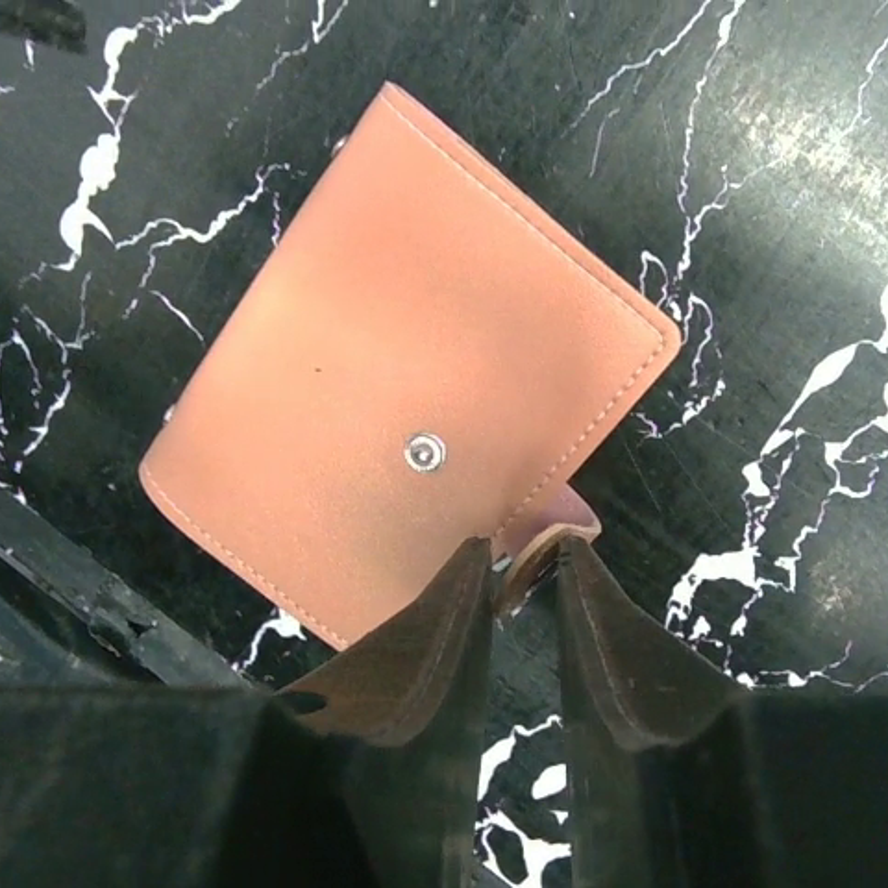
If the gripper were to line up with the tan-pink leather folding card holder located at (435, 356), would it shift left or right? left
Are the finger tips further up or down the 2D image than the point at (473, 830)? up
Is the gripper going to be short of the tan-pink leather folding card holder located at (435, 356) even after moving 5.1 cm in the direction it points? no
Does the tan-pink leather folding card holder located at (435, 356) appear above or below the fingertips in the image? above
